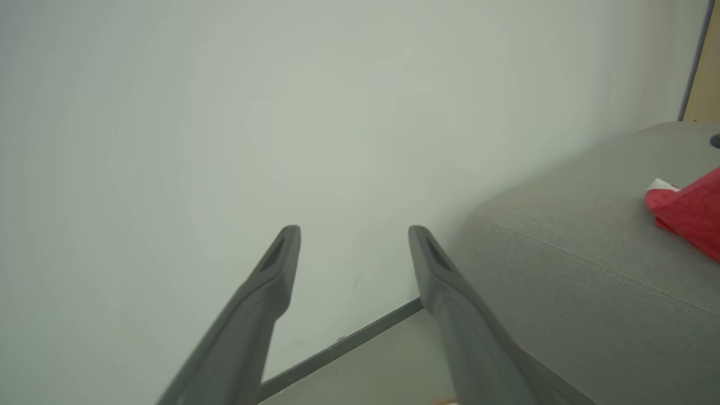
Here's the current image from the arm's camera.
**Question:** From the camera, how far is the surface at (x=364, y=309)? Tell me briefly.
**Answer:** Depth: 0.668 m.

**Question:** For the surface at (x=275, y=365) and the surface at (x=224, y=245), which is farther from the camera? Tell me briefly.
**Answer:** Looks like the surface at (x=275, y=365).

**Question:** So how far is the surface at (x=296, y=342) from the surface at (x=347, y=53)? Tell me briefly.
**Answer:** About 0.590 m apart.

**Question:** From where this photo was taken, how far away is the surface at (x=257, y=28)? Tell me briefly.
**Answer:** The surface at (x=257, y=28) sits about 0.382 m away.

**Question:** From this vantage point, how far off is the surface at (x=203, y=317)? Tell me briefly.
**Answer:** Depth: 0.484 m.

